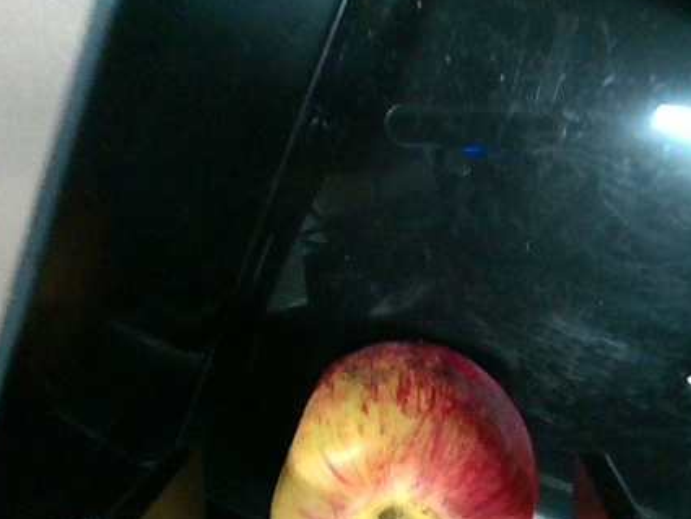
Estimate the distance between the fingertips and the apple at pixel (x=408, y=487).
2.1cm.

